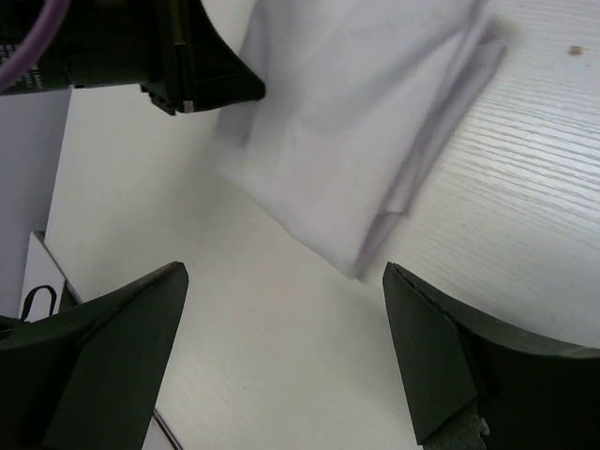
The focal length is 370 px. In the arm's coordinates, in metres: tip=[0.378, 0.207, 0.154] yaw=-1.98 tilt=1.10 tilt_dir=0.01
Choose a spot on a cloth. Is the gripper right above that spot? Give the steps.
Cloth: at (373, 80)
Going straight down, the gripper lands at: (413, 264)
Error right in the picture ≈ -0.027 m
Error up in the picture ≈ 0.140 m
Picture right, in the arm's axes = (cos(yaw), sin(yaw)) = (cos(-1.98), sin(-1.98)) = (-0.398, -0.917)
Picture up, in the arm's axes = (-sin(yaw), cos(yaw)) = (0.917, -0.398)
Move = error right * picture right + error up * picture up = -0.027 * (-0.398, -0.917) + 0.140 * (0.917, -0.398) = (0.139, -0.031) m
Target = tip + move = (0.378, 0.207) + (0.139, -0.031) = (0.517, 0.176) m
Distance to move = sqrt(0.139^2 + (-0.031)^2) = 0.142 m
Lined up (within 0.02 m)? 0.142 >= 0.02, so no
